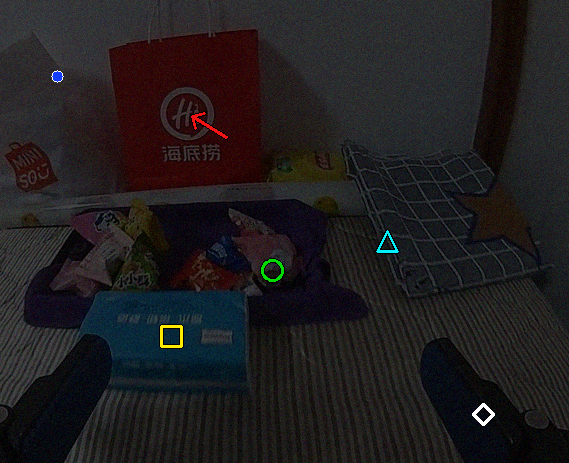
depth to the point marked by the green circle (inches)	14.7
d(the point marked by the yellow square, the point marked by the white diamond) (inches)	10.3
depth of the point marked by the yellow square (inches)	11.2
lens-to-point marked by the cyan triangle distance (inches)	17.6
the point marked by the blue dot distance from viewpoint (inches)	18.2
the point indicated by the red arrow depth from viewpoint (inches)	20.4
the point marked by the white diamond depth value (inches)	2.7
